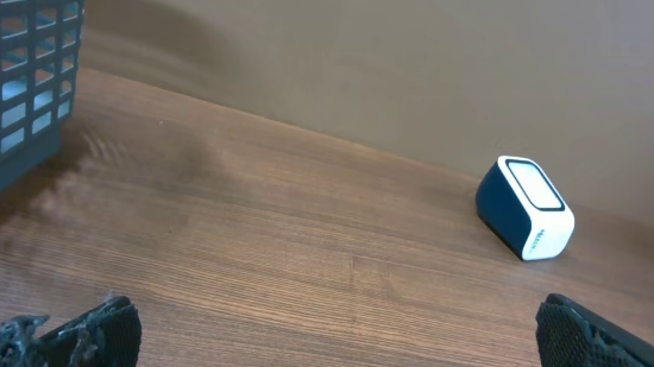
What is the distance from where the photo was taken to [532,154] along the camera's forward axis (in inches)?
25.43

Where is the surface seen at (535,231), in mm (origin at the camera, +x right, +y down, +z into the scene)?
(252, 58, 456)

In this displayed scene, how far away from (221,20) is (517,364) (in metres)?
0.551

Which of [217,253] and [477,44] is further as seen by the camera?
[477,44]

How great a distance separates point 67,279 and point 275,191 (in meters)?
0.222

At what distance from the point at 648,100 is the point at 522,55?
0.229 m

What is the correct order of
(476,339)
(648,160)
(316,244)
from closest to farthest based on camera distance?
(476,339)
(316,244)
(648,160)

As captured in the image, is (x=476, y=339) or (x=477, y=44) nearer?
(x=476, y=339)

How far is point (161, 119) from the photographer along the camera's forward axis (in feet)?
1.716

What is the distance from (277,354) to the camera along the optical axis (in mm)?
277

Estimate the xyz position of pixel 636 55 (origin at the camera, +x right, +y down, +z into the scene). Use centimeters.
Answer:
(46.3, -19.2, 55.3)

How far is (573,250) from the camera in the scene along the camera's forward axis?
54.0 centimetres

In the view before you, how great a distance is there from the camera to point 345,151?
1.969ft

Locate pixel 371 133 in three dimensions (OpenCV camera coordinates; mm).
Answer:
(74, -83, 637)

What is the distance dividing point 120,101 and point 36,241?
28.5 centimetres

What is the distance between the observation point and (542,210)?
18.29 inches

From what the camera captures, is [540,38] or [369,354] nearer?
[369,354]

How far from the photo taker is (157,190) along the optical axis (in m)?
0.395

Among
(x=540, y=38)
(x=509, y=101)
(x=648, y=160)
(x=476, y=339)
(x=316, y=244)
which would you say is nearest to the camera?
(x=476, y=339)

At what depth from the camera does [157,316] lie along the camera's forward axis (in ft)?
0.909

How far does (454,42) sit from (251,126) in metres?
0.325

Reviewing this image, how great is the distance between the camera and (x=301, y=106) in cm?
61.7

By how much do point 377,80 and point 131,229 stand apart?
1.328 ft
